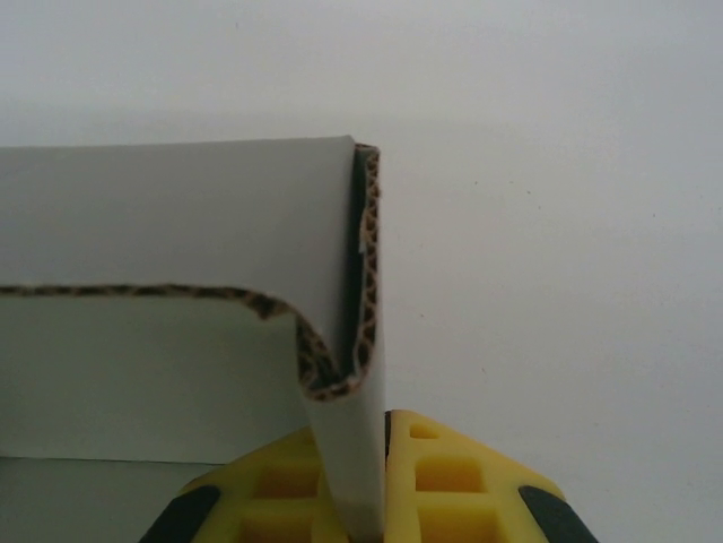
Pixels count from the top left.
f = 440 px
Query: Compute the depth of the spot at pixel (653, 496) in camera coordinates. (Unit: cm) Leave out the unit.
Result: 16.6
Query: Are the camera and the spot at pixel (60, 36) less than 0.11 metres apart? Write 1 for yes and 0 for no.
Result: 0
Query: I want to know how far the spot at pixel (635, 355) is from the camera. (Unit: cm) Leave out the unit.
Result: 18.3
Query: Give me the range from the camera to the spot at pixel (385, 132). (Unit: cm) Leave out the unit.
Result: 21.5
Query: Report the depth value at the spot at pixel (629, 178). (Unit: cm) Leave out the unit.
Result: 21.1
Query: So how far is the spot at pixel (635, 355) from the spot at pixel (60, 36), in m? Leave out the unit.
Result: 0.319
